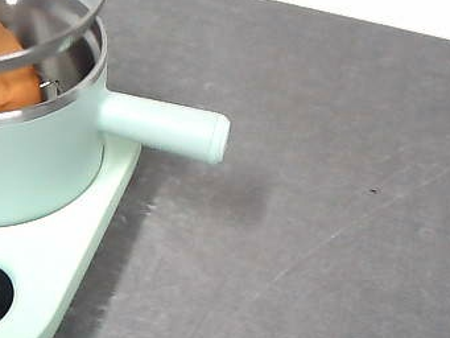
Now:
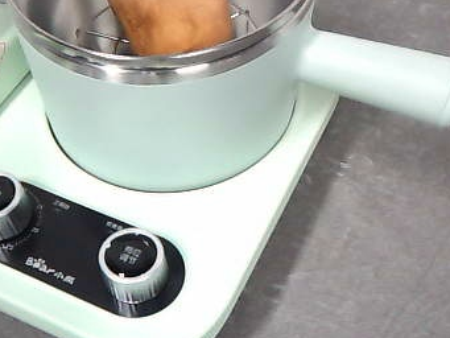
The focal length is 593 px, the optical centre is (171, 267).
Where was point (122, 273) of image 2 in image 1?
out of view
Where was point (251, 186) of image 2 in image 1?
[69, 220]
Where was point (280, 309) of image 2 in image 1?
[104, 326]
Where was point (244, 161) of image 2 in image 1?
[62, 199]
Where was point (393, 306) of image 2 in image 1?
[197, 315]
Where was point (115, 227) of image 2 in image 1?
out of view
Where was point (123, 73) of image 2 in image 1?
out of view
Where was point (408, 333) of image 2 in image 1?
[209, 335]
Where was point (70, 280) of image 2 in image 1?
out of view
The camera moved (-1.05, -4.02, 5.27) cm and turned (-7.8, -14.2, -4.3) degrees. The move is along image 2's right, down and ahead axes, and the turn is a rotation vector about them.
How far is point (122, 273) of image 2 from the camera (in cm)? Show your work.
In image 1: out of view, so can't triangulate
Depth by eye ~ 28.9 cm
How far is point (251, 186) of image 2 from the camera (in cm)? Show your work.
In image 1: (69, 220)
Lens distortion: small
With the camera's turn undone = (69, 220) rotated by (7.8, 14.2, 4.3) degrees = (223, 136)
Shift in y = 136 - 186 = -50 px
Pixels from centre = 136 - 267 = -131 px
Depth = (focal length * move down - pixels from centre * move ahead) / shift = (593 * (-4.02) - (-131) * 5.27) / (-50) = (-2383.86 - (-690.37)) / (-50) = -1693.49 / (-50) = 33.9 cm
